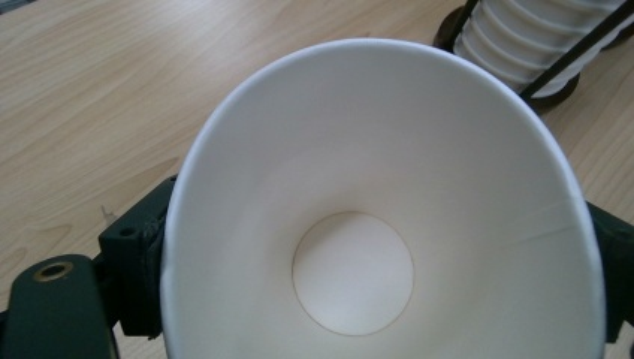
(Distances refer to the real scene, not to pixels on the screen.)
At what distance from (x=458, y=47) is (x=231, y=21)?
17.6 centimetres

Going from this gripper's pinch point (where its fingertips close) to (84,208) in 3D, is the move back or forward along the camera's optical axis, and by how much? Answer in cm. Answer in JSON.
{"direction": "forward", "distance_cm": 8.3}

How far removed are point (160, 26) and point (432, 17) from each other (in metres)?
0.222

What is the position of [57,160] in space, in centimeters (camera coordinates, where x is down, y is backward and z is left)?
(-1.2, -20.7, 16.7)

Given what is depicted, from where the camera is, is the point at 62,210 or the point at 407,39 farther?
the point at 407,39

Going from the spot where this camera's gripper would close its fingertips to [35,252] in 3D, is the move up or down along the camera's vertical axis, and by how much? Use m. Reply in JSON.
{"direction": "down", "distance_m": 0.039}

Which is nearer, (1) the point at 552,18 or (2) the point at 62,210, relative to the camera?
(1) the point at 552,18

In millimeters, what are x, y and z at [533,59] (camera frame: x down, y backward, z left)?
(-72, -193, -130)

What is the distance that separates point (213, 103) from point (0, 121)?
5.52 inches

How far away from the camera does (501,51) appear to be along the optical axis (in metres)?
0.200

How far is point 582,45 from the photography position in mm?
168

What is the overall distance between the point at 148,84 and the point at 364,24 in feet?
0.567

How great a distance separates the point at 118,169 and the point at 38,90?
9.3cm

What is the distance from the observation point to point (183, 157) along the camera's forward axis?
0.691 feet

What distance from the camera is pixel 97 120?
220 mm

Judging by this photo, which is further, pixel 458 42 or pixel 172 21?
pixel 172 21

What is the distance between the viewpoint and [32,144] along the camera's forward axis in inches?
8.30

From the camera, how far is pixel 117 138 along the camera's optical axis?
0.704 ft

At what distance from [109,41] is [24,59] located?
0.196 feet

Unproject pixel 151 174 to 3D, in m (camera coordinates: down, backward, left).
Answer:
(-0.004, -0.205, 0.105)

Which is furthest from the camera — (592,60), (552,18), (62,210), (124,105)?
(592,60)

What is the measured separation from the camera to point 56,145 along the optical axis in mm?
211

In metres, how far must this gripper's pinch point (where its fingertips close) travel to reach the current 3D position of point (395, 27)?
0.206

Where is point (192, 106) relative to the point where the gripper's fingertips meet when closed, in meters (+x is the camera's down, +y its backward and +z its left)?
(-0.053, -0.115, 0.097)

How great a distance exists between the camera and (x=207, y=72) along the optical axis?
9.41 inches

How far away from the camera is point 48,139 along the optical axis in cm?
21.2

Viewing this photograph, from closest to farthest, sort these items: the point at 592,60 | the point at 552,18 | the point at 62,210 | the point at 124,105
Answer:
1. the point at 552,18
2. the point at 62,210
3. the point at 124,105
4. the point at 592,60
